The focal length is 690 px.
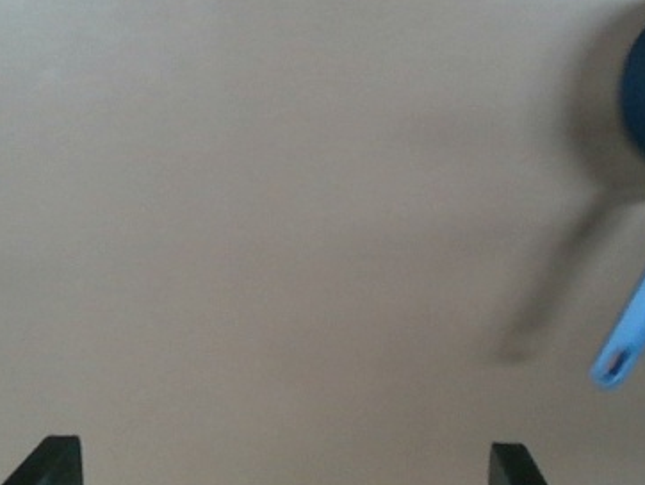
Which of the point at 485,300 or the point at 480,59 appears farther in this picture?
the point at 485,300

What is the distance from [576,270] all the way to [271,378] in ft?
0.982

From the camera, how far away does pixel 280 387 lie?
0.653 meters

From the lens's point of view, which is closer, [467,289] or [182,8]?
[182,8]

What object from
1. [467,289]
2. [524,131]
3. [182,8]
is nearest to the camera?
[182,8]

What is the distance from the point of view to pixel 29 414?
0.648 metres

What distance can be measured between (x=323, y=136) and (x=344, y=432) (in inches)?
11.22

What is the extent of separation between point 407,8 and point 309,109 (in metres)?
0.116

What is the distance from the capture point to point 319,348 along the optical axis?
0.643 m

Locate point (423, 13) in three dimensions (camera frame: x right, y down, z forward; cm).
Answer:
(8.3, -19.0, 56.5)

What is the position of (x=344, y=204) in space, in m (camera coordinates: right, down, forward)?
(0.020, -0.034, 0.606)

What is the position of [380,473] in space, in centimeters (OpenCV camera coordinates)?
(5.7, 22.6, 68.3)

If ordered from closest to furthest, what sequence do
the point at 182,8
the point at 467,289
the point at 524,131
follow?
the point at 182,8, the point at 524,131, the point at 467,289

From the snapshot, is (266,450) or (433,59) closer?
(433,59)

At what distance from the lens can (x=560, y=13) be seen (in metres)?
0.569

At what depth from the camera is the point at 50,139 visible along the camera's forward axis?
0.580 meters

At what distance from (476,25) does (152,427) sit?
0.466m

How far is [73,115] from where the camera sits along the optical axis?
57.5 cm

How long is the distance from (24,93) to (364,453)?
450mm

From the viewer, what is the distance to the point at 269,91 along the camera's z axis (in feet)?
1.892

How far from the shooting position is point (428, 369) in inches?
25.77

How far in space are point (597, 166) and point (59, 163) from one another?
1.535 ft

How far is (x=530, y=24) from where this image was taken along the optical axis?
0.570 metres
